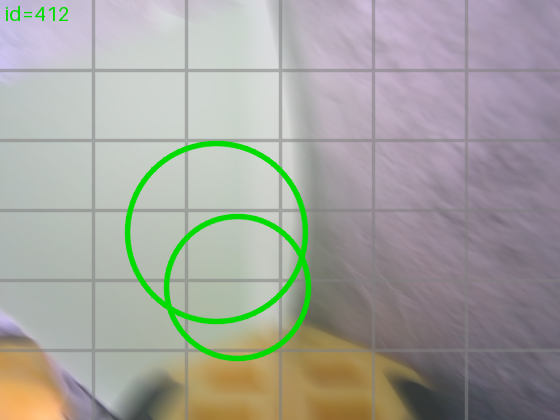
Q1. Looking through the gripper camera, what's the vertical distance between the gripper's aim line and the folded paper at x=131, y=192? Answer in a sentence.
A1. In the wrist camera image, the vertical offset of the folded paper at x=131, y=192 from the gripper's pointing line is 4.1 centimetres up.

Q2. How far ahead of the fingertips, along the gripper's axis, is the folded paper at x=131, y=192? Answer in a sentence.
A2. The axial distance from the jaws to the folded paper at x=131, y=192 is 0.5 centimetres.

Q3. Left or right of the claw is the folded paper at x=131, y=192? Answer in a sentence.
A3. With the gripper as reference, the folded paper at x=131, y=192 sits to the left.

